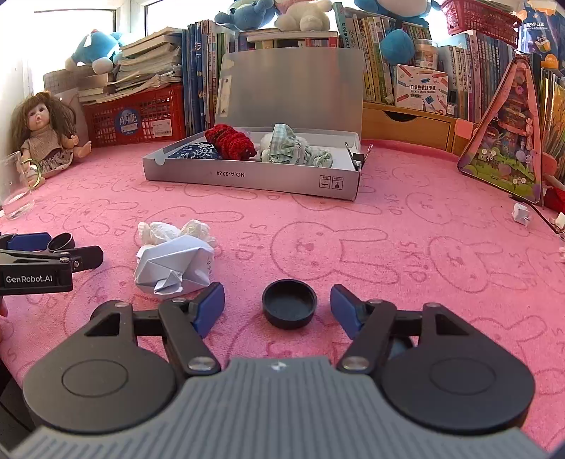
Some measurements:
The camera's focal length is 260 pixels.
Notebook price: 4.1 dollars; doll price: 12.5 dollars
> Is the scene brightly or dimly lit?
The scene is brightly lit, with daylight coming through the windows behind the table.
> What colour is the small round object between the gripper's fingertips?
Black
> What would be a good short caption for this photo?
Robot gripper over a cluttered pink table
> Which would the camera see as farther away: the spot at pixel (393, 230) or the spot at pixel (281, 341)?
The spot at pixel (393, 230), it's more distant.
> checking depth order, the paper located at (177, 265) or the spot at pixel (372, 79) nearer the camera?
The paper located at (177, 265) is closer to the camera.
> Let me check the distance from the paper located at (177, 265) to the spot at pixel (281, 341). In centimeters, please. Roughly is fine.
That's roughly 8cm.
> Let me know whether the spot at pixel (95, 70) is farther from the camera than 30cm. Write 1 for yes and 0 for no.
1
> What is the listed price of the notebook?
4.1 dollars
